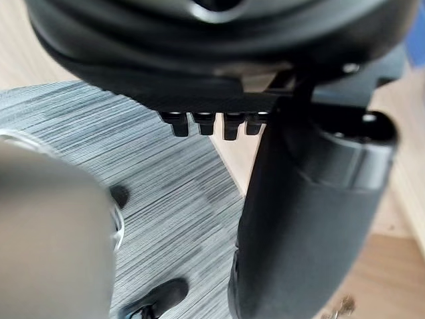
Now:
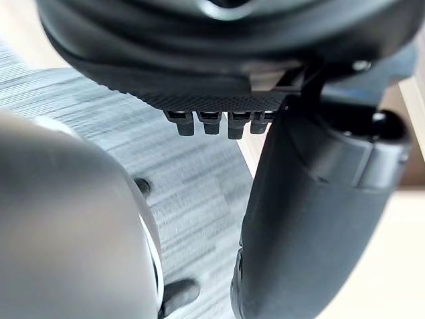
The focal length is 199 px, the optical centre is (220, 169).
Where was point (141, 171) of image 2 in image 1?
[118, 181]
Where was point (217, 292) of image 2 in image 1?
[208, 291]
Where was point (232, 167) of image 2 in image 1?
[211, 168]
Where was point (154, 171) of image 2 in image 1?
[132, 179]
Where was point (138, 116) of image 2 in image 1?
[110, 128]
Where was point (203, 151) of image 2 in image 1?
[179, 156]
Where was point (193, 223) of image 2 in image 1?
[177, 227]
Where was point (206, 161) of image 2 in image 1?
[184, 164]
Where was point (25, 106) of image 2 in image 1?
out of view
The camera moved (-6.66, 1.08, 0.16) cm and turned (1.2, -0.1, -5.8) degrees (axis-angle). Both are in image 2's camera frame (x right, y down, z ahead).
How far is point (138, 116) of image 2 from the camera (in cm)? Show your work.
Same point in image 1: (110, 128)
Lens distortion: small
With the camera's turn undone = (110, 128) rotated by (-1.2, 0.1, 5.8) degrees = (115, 122)
Disparity in x = 115 - 138 = -23 px
Pixels from centre = 115 - 220 = -105 px
Depth = (focal length · move right - pixels from centre · move ahead) / disparity = (199 · (-6.66) - (-105) · 0.16) / (-23) = (-1325.34 - (-16.8)) / (-23) = -1308.54 / (-23) = 56.9 cm
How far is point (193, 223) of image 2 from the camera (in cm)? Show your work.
Same point in image 1: (177, 227)
Lens distortion: small
With the camera's turn undone = (177, 227) rotated by (-1.2, 0.1, 5.8) degrees = (171, 227)
Disparity in x = 171 - 193 = -22 px
Pixels from centre = 171 - 220 = -49 px
Depth = (focal length · move right - pixels from centre · move ahead) / disparity = (199 · (-6.66) - (-49) · 0.16) / (-22) = (-1325.34 - (-7.84)) / (-22) = -1317.5 / (-22) = 59.9 cm
